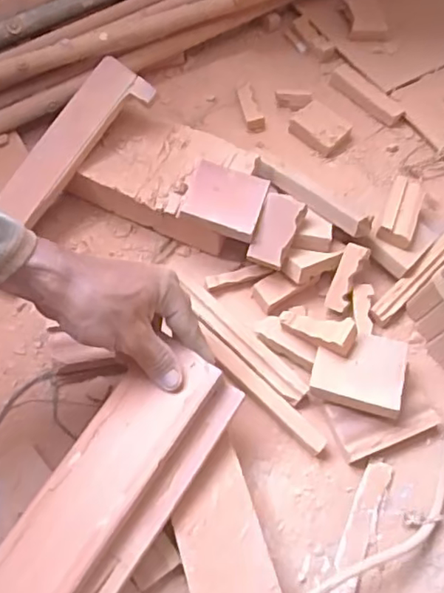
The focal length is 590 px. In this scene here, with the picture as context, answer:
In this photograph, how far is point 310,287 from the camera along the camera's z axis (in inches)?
22.42

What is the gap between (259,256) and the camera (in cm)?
53.2

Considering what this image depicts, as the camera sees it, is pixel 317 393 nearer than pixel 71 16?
Yes

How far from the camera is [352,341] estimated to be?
510 mm

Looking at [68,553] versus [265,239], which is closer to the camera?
[68,553]

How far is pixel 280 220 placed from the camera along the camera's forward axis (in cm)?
52.6

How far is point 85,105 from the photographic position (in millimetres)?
535

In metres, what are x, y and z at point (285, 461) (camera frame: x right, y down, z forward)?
(0.052, 0.135, 0.505)

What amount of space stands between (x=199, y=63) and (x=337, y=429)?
43.6 centimetres

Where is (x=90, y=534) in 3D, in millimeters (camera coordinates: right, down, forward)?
(-89, 159, 405)

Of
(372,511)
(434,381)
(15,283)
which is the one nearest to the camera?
(15,283)

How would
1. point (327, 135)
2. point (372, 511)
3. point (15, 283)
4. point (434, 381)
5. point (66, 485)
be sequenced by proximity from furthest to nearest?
point (327, 135) > point (434, 381) > point (372, 511) > point (66, 485) > point (15, 283)

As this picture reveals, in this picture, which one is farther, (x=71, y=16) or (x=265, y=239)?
(x=71, y=16)

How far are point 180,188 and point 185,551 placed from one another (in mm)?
305

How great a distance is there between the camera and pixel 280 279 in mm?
546

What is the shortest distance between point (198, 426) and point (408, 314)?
0.230 metres

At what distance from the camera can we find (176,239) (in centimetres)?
58.0

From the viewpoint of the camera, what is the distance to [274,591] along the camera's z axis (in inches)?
16.99

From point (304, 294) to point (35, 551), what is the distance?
1.026ft

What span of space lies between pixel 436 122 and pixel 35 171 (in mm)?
434

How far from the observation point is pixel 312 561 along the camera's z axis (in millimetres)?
476

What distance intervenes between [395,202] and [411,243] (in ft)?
0.137

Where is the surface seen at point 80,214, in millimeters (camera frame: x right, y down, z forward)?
(-145, -84, 590)
